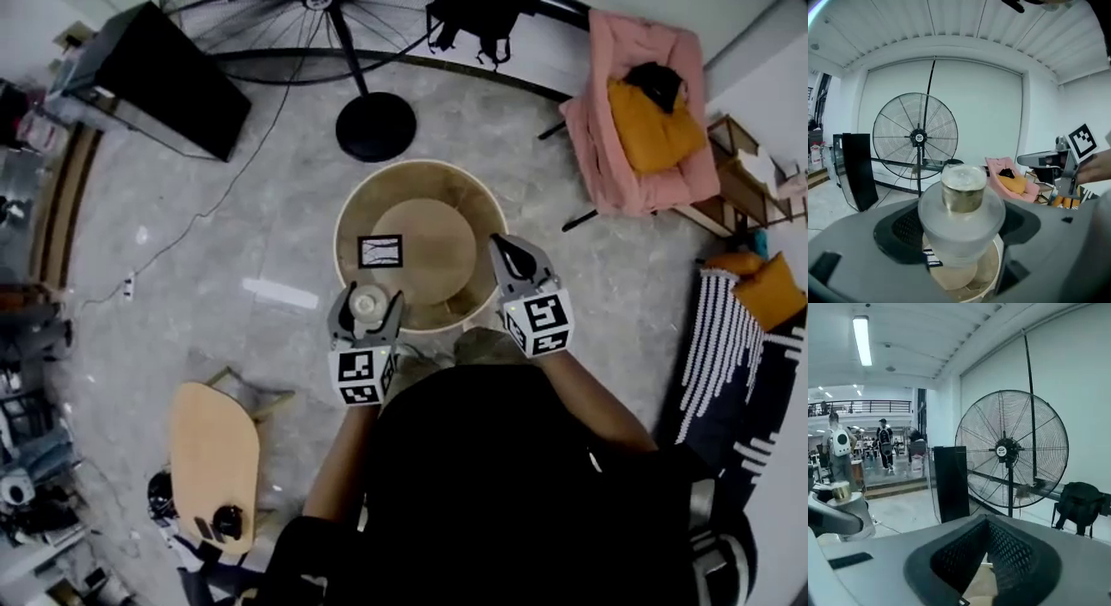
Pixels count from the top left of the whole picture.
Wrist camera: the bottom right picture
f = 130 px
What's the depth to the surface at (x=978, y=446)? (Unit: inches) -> 36.8
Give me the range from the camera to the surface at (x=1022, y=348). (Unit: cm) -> 134.0
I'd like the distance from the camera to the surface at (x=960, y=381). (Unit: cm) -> 285.3
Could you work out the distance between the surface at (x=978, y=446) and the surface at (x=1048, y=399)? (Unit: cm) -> 103.1
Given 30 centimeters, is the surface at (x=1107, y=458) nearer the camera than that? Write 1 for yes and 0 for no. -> 0
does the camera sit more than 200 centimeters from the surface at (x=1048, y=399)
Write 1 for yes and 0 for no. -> 0
